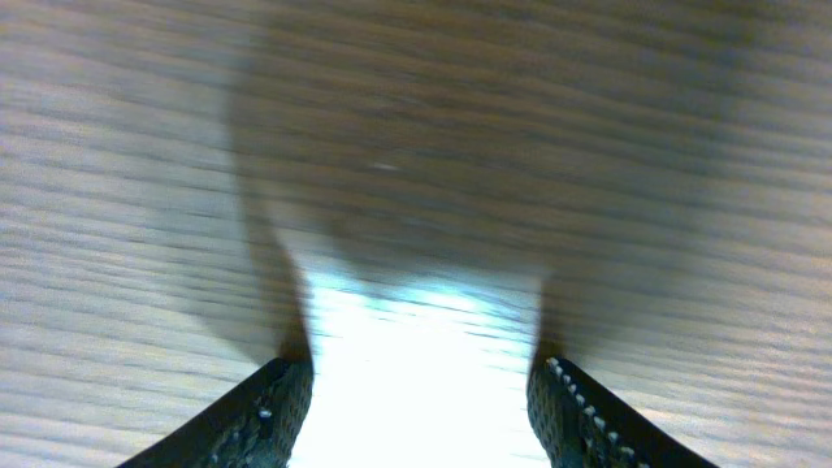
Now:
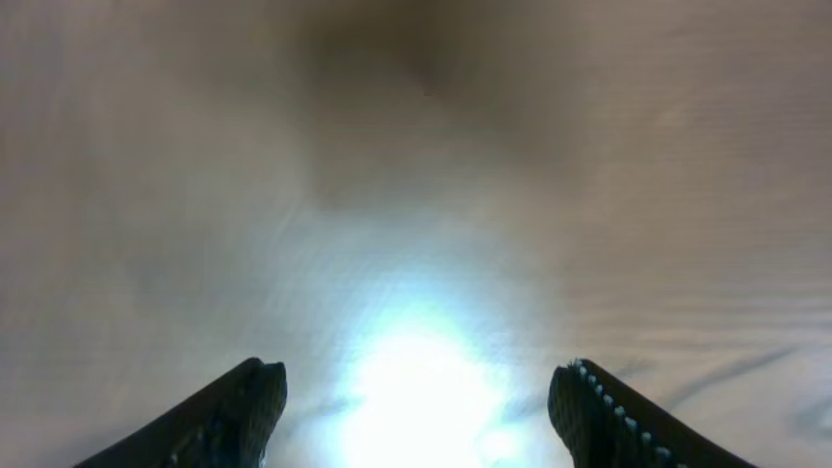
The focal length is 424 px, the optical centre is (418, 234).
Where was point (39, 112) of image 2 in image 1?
out of view
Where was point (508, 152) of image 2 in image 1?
[782, 125]
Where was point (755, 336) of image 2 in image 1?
out of view
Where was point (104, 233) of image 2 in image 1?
out of view
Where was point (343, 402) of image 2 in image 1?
out of view
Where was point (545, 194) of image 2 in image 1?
[812, 244]
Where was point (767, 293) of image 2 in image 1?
out of view
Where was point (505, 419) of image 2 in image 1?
out of view
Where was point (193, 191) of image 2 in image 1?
out of view
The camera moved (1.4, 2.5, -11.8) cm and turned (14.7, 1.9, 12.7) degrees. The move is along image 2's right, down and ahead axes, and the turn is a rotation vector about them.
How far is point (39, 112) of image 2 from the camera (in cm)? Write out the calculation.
Same point in image 1: out of view, so can't triangulate
Depth ≈ 17.4 cm
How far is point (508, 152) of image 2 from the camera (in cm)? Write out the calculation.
Same point in image 1: (782, 125)
Lens distortion: small
Corrected for the turn = (782, 125) rotated by (-14.7, -1.9, -12.7) degrees = (722, 167)
Shift in x = 722 - 508 = 214 px
Pixels from centre = 722 - 418 = 304 px
Depth = (focal length · move right - pixels from centre · move ahead) / shift = (424 · 1.4 - 304 · (-11.8)) / 214 = (593.6 - (-3587.2)) / 214 = 4180.8 / 214 = 19.5 cm
